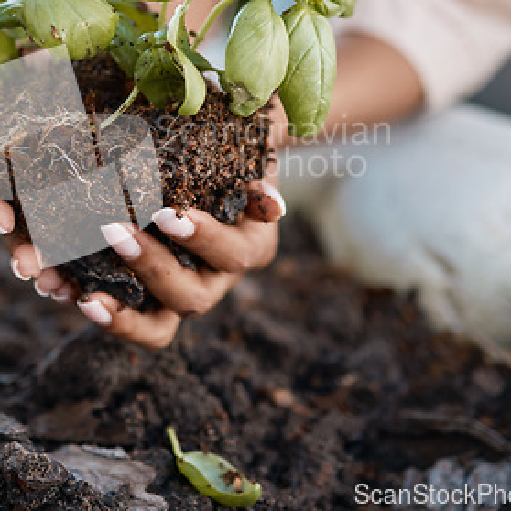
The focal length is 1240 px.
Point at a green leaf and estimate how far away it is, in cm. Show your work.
Location: (308, 70)
Opposite edges: (306, 136), (310, 8)
Size in pixels = sqrt((310 - 306)^2 + (136 - 8)^2) = 128 px
Physical size: about 5.3 cm
Distance from the camera = focal length * physical size / size in pixels = 1240 * 5.3 / 128 = 51.3 cm
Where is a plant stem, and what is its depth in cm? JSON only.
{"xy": [215, 15], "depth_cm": 53.3}
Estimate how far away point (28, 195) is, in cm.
53.2
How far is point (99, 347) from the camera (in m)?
0.618
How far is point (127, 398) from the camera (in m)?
0.611
